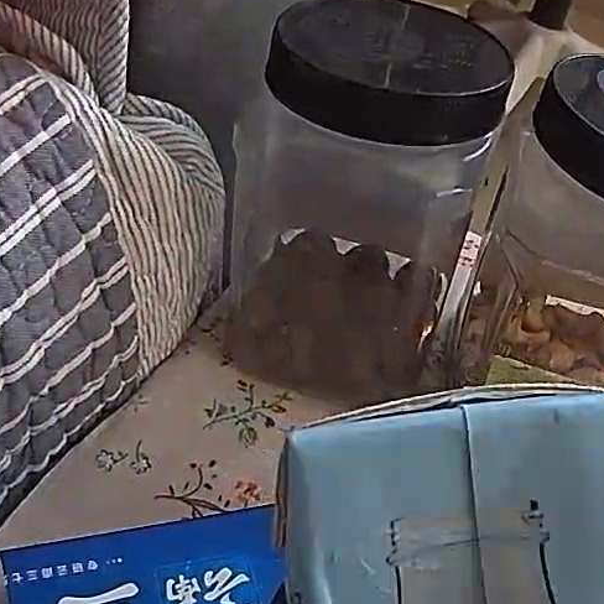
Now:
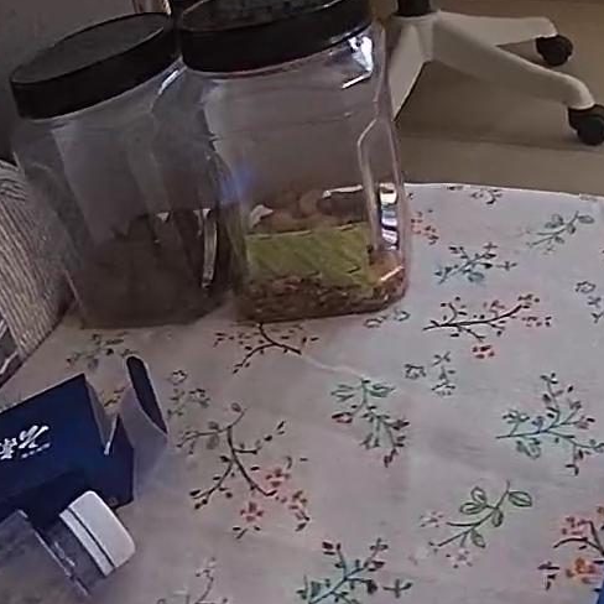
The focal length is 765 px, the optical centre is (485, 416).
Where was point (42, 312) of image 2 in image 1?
[178, 328]
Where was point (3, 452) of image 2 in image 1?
[178, 596]
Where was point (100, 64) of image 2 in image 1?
[440, 99]
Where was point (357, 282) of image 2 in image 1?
hidden
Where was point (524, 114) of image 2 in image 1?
out of view
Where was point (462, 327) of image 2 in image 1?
out of view
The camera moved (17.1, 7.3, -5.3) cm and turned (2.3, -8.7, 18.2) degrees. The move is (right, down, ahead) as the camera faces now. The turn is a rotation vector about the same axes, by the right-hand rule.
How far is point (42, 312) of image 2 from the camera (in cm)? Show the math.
In image 1: (178, 328)
Lens distortion: too large to triangulate
Depth by eye: about 39.9 cm
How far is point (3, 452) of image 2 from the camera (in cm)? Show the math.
In image 1: (178, 596)
Lens distortion: too large to triangulate
Depth by eye: about 28.5 cm
